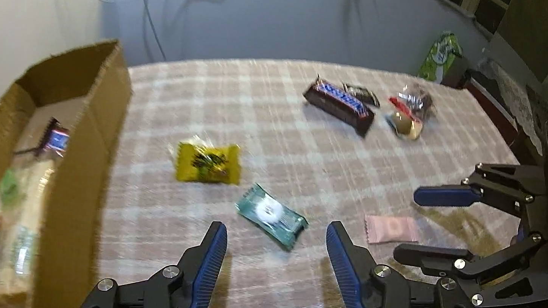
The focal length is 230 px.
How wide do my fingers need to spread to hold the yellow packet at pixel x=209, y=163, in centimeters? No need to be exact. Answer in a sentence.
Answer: The yellow packet at pixel x=209, y=163 has a width of 3 centimeters.
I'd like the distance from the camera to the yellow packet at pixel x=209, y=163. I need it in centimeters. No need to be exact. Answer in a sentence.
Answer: The estimated depth of the yellow packet at pixel x=209, y=163 from the camera is 16 centimeters.
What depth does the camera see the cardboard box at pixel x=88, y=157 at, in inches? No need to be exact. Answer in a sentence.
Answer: Looking through the camera, the cardboard box at pixel x=88, y=157 is about 5 inches away.
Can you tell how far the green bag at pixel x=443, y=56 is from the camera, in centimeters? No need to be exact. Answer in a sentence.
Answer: In camera coordinates, the green bag at pixel x=443, y=56 has a depth of 67 centimeters.
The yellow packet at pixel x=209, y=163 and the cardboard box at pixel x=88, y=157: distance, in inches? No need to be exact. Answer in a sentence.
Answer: Measured point to point, the yellow packet at pixel x=209, y=163 and the cardboard box at pixel x=88, y=157 are 3 inches apart.
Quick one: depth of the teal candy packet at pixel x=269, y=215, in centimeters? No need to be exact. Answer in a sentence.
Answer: The depth of the teal candy packet at pixel x=269, y=215 is 15 centimeters.
